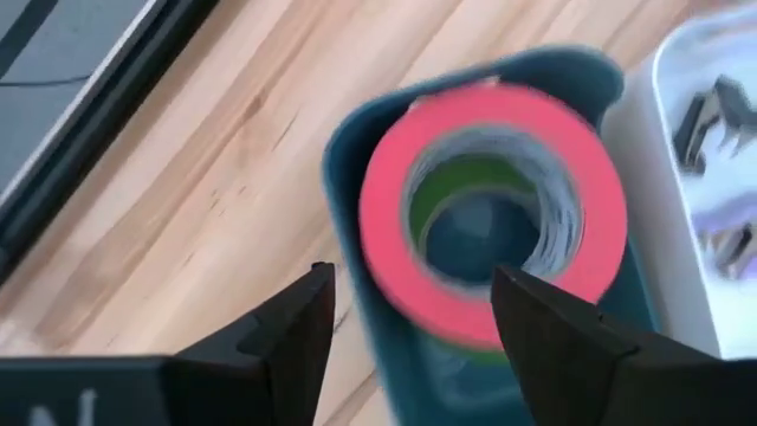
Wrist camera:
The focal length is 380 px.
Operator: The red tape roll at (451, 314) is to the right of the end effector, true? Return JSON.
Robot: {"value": true}
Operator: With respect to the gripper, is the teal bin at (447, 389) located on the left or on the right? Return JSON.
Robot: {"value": "right"}
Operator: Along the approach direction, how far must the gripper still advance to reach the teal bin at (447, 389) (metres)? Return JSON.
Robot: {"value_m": 0.097}
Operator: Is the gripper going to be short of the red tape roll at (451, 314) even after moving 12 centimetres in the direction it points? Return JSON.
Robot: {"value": false}
